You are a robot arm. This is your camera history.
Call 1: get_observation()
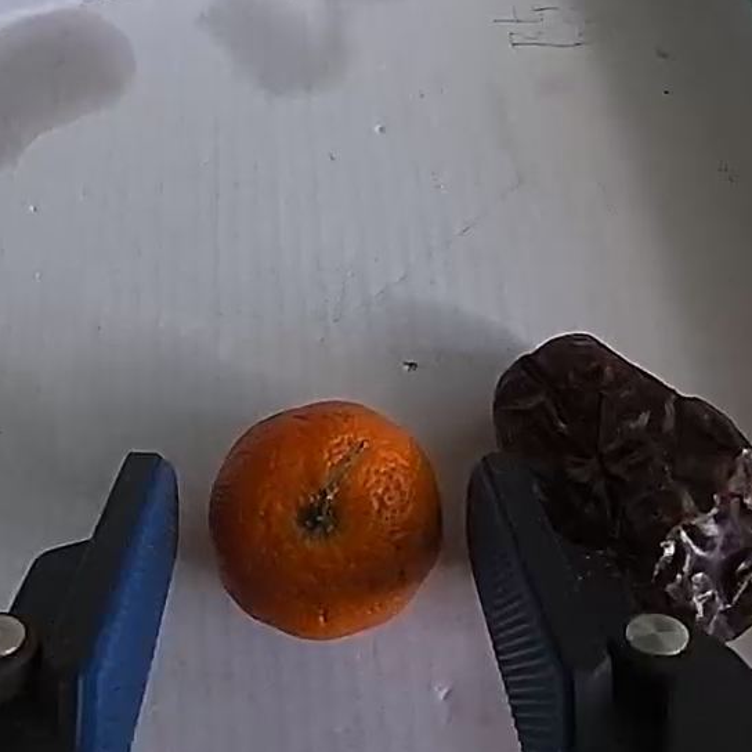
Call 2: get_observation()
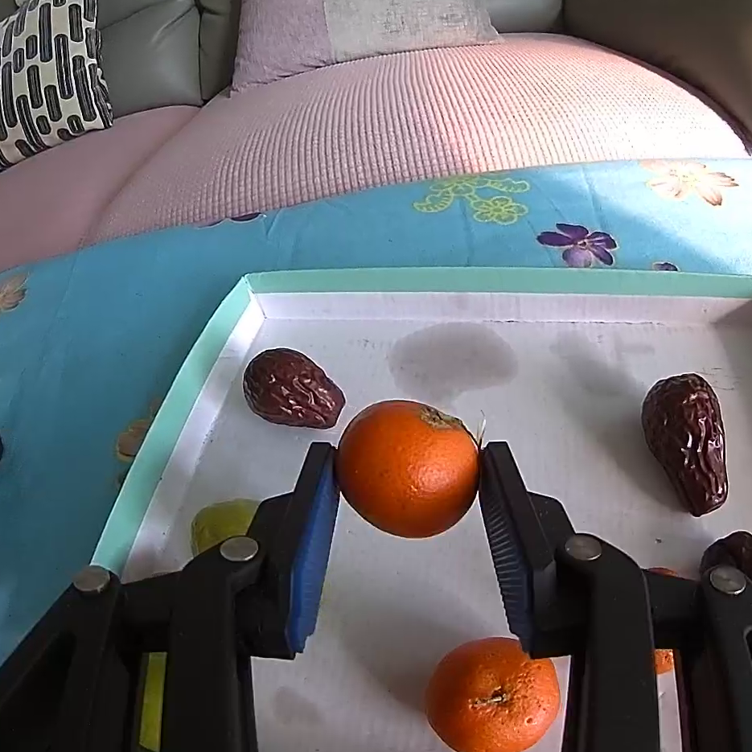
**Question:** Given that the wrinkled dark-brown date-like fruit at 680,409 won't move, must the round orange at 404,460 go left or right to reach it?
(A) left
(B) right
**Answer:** B

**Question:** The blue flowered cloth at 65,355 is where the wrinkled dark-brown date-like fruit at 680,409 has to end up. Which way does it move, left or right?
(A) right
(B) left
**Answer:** B

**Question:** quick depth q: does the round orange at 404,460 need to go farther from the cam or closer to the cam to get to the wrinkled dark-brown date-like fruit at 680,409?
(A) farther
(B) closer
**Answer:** A

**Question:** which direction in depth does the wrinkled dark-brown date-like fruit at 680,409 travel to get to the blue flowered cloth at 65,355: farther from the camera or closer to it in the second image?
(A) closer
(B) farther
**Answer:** B

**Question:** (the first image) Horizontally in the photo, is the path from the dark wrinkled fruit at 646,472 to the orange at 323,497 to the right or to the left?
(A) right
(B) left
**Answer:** B

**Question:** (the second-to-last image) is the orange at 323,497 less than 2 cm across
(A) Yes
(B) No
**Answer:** B

